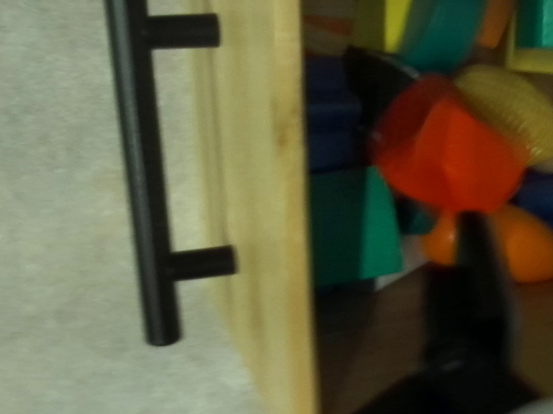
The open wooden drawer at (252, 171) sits 7.9 inches from the camera.
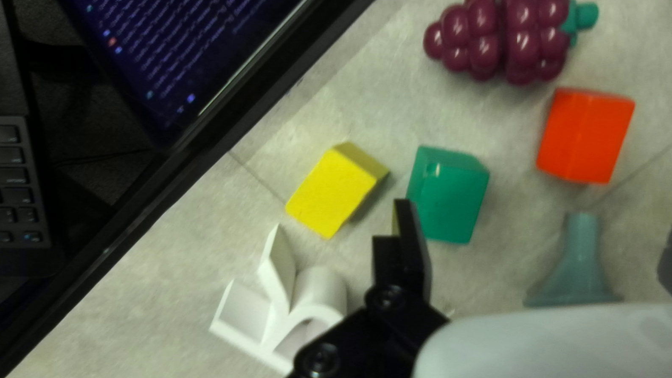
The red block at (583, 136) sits 8.3 inches from the camera.
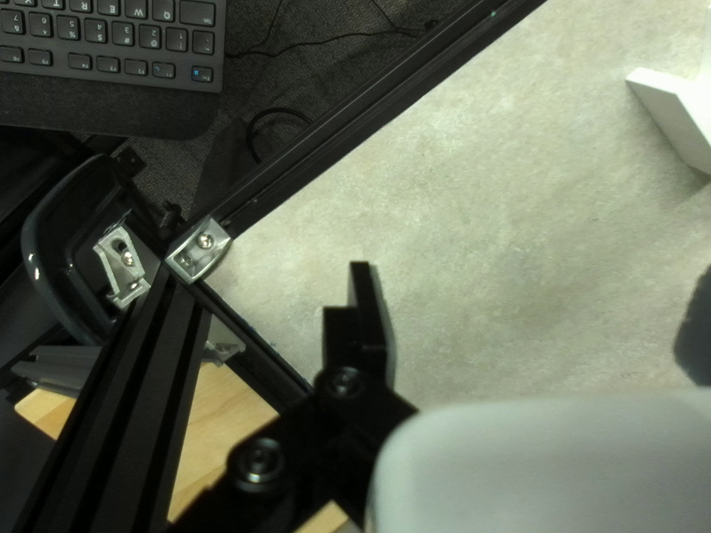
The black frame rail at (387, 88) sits 11.1 inches from the camera.
